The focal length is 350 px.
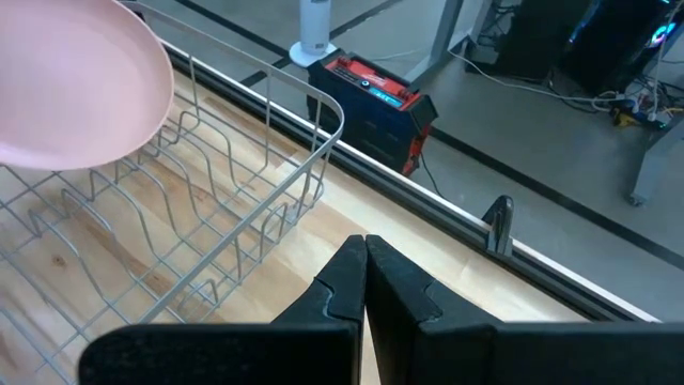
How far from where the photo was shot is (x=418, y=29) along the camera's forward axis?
2.32 metres

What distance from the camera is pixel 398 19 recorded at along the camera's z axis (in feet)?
7.84

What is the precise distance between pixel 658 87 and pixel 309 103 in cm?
208.6

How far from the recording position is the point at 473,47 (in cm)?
206.8

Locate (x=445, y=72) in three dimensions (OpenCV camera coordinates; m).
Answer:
(0.624, -0.699, 2.071)

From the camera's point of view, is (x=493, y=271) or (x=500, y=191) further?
(x=500, y=191)

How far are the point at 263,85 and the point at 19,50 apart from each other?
1.65 meters

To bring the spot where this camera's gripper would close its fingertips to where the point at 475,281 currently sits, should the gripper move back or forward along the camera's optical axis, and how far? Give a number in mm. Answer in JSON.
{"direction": "forward", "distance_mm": 250}

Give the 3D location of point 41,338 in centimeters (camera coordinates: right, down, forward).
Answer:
(-25.8, 12.9, 29.7)

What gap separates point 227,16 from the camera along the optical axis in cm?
229.2

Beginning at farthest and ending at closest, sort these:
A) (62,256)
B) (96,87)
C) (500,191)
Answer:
(500,191)
(62,256)
(96,87)

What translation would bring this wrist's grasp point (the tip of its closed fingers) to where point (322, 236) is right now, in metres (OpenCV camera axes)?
(-0.031, 0.033, 0.271)

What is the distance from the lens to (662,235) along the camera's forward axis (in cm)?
143.3

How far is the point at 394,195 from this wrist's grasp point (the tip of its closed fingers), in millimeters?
306

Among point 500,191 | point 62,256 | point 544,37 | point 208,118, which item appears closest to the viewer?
point 62,256

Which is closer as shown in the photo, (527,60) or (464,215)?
(464,215)

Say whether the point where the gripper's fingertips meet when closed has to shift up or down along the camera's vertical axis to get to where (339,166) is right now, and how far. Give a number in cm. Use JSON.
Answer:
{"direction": "up", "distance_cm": 4.8}

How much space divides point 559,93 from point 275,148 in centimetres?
211.9

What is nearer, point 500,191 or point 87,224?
point 87,224

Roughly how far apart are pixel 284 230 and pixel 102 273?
0.18 meters

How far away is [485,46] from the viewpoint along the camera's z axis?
204.9cm

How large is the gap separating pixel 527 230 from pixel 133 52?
4.865 feet

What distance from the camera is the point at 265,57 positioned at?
2020mm

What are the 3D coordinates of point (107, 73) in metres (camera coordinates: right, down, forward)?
(-0.207, -0.103, 0.306)

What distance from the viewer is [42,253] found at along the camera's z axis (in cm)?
34.5

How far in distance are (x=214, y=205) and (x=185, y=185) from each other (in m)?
0.05

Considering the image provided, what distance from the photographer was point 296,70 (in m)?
1.97
